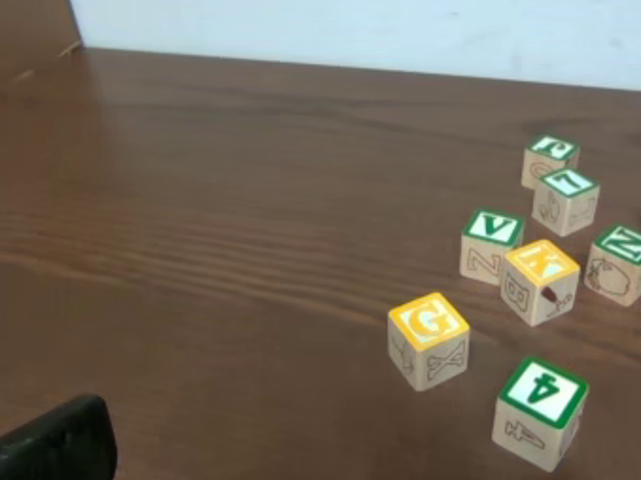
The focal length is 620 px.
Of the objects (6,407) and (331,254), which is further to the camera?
(331,254)

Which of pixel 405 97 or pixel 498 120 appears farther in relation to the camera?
pixel 405 97

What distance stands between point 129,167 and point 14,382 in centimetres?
21.1

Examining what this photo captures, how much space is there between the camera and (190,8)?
2.163 ft

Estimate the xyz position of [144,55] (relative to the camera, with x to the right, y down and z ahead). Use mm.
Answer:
(-191, -204, 702)

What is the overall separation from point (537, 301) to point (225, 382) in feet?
0.536

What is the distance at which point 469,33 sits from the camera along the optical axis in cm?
57.1

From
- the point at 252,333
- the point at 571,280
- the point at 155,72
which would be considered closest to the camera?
the point at 571,280

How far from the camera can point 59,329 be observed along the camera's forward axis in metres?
0.358

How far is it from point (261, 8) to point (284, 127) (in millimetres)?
172

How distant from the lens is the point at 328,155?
48.8 centimetres

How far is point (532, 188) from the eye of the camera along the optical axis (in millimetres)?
425

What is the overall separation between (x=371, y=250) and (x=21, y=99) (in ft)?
1.374

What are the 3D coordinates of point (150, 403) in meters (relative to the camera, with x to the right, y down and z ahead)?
(-0.080, 0.078, 0.311)

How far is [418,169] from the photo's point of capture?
46.1 cm

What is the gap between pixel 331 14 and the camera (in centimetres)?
60.8

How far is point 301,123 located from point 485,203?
0.193 meters

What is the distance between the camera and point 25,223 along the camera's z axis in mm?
447

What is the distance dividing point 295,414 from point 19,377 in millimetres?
145

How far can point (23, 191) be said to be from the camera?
1.585 feet

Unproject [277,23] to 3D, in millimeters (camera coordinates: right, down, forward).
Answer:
(-43, -223, 635)

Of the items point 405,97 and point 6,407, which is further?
point 405,97

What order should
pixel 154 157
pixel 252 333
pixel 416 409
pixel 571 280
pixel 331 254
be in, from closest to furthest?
pixel 416 409, pixel 571 280, pixel 252 333, pixel 331 254, pixel 154 157
